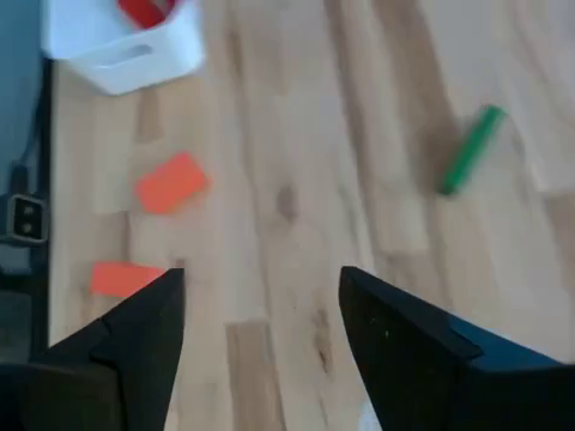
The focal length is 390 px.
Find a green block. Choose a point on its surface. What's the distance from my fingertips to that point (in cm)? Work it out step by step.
Where the fingertips would meet: pixel (268, 283), depth ≈ 10.9 cm
Green block: pixel (471, 149), depth ≈ 30.7 cm
Ahead = object depth − fingertip depth = 30.7 − 10.9 = 19.8 cm
Right of the fingertips ≈ 18.1 cm
Down from the fingertips ≈ -7.3 cm
Distance = √(ahead² + right² + down²) = √(19.8² + 18.1² + (-7.3)²) = 27.8 cm
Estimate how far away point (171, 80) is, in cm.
41.7
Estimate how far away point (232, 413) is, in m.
0.334
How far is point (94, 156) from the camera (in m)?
0.422
